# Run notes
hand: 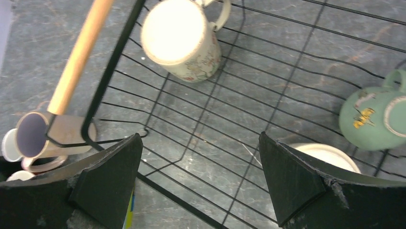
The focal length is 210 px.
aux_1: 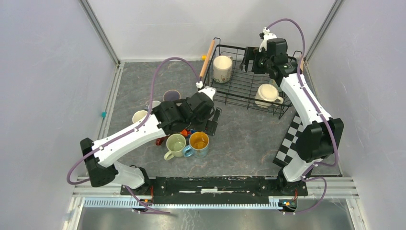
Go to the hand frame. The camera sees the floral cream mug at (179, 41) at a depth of 28.7 centimetres.
